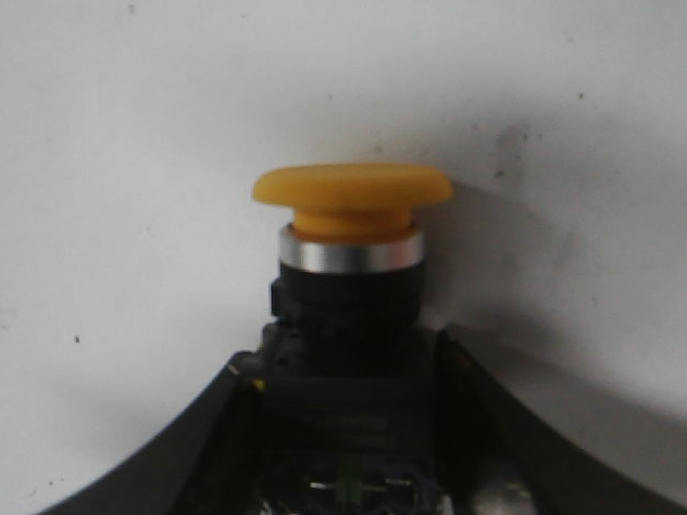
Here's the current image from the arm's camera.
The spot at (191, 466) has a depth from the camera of 7.3 cm.
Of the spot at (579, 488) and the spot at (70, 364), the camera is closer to the spot at (579, 488).
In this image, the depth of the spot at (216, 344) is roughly 13.1 cm.
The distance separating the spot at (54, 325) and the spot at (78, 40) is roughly 6.9 cm.
